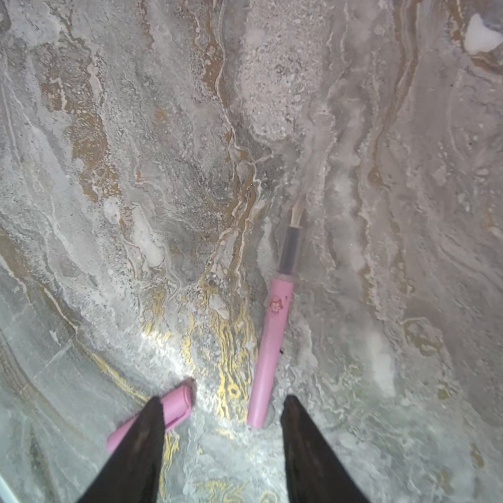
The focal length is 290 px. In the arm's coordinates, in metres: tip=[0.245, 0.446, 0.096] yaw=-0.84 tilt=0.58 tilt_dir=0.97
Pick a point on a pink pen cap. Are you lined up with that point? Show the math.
Pink pen cap: pixel (175, 407)
Going straight down, the gripper lands at: (240, 354)
Offset right in the image ≈ -0.037 m
Offset up in the image ≈ -0.028 m
Image right, in the arm's axes = (cos(yaw), sin(yaw)) = (cos(-0.84), sin(-0.84)) = (0.667, -0.745)
Image up, in the arm's axes = (-sin(yaw), cos(yaw)) = (0.745, 0.667)
Move = offset right * image right + offset up * image up = -0.037 * (0.667, -0.745) + (-0.028) * (0.745, 0.667) = (-0.046, 0.009) m
Goal = tip + move = (0.245, 0.446) + (-0.046, 0.009) = (0.199, 0.455) m
Length of the move = sqrt((-0.046)^2 + 0.009^2) = 0.047 m
Lined up (within 0.02 m)? 0.047 >= 0.02, so no
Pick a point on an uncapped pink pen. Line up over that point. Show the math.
Uncapped pink pen: pixel (271, 346)
Going straight down, the gripper lands at: (240, 354)
Offset right in the image ≈ 0.019 m
Offset up in the image ≈ 0.007 m
Image right, in the arm's axes = (cos(yaw), sin(yaw)) = (cos(-0.84), sin(-0.84)) = (0.667, -0.745)
Image up, in the arm's axes = (-sin(yaw), cos(yaw)) = (0.745, 0.667)
Move = offset right * image right + offset up * image up = 0.019 * (0.667, -0.745) + 0.007 * (0.745, 0.667) = (0.018, -0.009) m
Goal = tip + move = (0.245, 0.446) + (0.018, -0.009) = (0.263, 0.437) m
Length of the move = sqrt(0.018^2 + (-0.009)^2) = 0.02012 m
Lined up already (within 0.02 m)? 0.02012 >= 0.02, so no
